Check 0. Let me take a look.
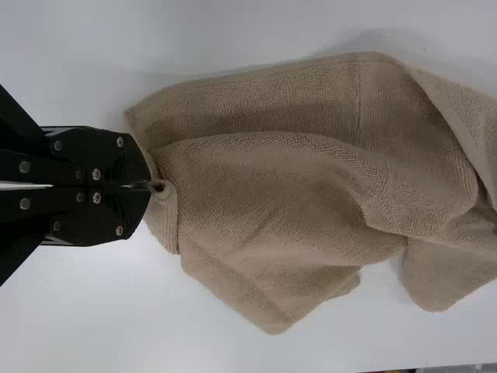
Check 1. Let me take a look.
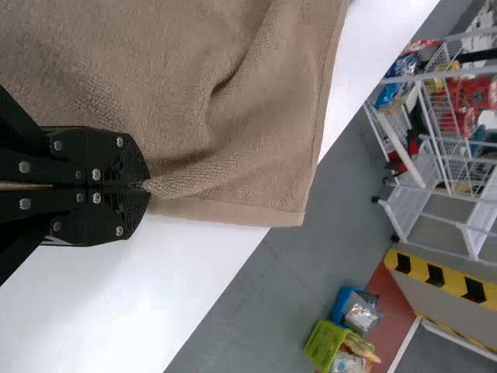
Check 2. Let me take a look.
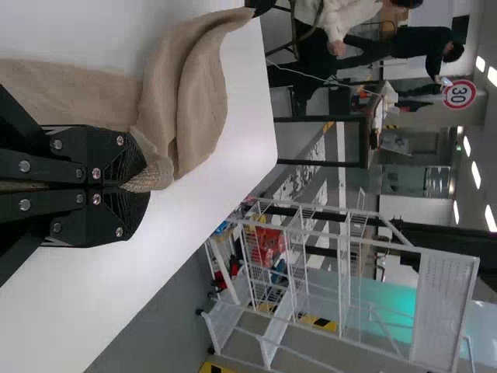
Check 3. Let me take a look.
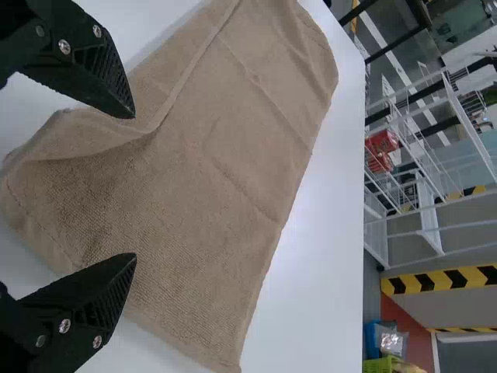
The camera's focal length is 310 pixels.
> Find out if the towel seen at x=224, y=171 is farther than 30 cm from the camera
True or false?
True
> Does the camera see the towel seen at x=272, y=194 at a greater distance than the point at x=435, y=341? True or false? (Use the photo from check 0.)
False
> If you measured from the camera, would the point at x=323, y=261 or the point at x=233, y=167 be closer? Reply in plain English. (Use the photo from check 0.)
The closer one is the point at x=233, y=167.
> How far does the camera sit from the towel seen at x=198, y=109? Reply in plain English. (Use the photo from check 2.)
I'd say 57.2 cm.
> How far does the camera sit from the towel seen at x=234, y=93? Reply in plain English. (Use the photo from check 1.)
About 22.6 cm from the camera.
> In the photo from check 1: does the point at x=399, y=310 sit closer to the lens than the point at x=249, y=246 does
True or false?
False
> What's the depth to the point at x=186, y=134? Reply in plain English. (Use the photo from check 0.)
I'd say 25.1 cm.
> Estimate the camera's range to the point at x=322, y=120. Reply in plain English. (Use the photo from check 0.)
I'd estimate 25.4 cm.
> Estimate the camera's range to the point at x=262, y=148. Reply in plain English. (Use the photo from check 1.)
I'd say 23.6 cm.
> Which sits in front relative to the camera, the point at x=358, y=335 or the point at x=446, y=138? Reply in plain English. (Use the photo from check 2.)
The point at x=358, y=335 is closer to the camera.
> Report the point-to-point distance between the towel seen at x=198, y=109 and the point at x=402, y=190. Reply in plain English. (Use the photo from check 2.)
They're about 1053.6 cm apart.
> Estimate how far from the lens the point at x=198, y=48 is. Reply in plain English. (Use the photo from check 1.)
Approximately 21.2 cm.
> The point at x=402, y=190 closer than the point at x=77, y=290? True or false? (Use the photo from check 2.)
False
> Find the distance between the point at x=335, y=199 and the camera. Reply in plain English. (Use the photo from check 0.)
It's 26.3 cm away.
